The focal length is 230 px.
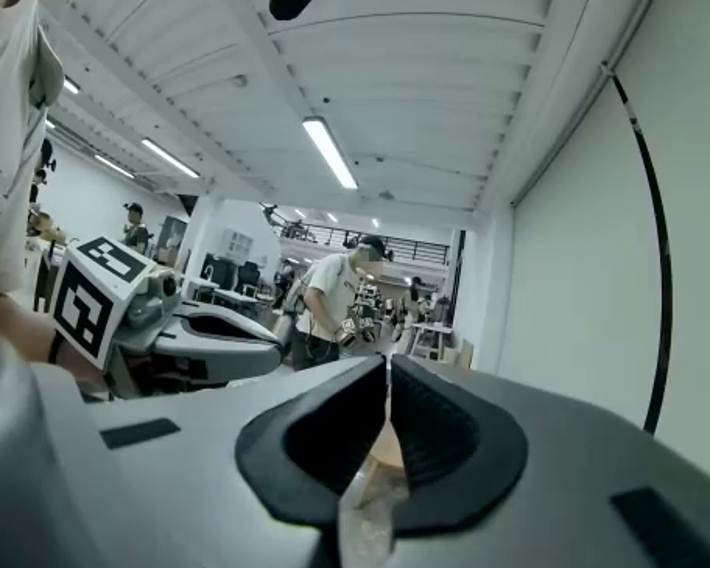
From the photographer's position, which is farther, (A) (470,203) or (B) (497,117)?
(A) (470,203)

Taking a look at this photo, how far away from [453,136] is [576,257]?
153.1cm

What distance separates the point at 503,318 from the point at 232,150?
4.135m

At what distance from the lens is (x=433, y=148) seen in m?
2.039

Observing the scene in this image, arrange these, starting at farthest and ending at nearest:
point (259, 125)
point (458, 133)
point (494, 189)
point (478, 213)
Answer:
point (478, 213)
point (259, 125)
point (494, 189)
point (458, 133)

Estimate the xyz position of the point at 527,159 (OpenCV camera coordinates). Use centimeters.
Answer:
(137.1, -96.4, 139.9)

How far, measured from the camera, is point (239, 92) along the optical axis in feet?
5.811

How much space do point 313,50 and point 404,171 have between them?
1.747m

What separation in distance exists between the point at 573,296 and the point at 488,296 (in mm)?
1177

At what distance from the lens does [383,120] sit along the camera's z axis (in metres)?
1.820

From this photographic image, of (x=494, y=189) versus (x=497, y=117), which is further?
(x=494, y=189)

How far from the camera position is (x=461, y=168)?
223.9 centimetres

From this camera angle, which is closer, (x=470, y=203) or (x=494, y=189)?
(x=494, y=189)

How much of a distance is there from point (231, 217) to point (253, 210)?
1.517ft

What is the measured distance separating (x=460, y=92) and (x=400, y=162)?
1.202 meters

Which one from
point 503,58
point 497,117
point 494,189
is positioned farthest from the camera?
point 494,189

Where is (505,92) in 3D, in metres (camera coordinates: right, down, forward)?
(1.059, -1.352, 1.119)

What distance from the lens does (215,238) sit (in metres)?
4.587

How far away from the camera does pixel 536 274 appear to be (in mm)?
1482

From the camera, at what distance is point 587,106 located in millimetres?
680

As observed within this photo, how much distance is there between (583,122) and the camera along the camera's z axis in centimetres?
76.7

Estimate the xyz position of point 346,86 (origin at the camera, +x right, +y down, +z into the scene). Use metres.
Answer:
(-0.121, -1.588, 1.507)

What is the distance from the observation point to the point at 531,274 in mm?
1565
